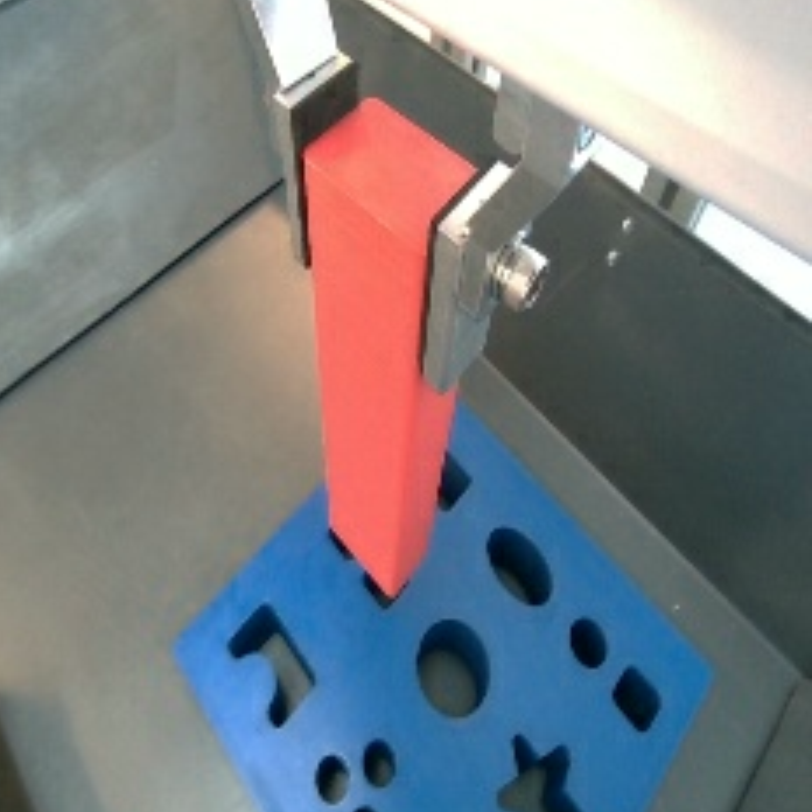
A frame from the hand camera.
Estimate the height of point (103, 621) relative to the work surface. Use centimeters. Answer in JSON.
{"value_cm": 0.0}

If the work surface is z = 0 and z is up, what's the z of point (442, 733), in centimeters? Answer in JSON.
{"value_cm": 5.1}

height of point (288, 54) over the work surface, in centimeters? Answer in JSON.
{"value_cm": 31.2}

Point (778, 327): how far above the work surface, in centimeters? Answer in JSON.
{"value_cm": 14.0}

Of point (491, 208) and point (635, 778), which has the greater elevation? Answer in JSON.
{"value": "point (491, 208)"}

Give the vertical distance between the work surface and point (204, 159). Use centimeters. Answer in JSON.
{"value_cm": 3.5}

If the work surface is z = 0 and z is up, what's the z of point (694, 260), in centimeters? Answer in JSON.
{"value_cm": 14.1}

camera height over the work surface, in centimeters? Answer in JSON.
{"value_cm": 38.3}

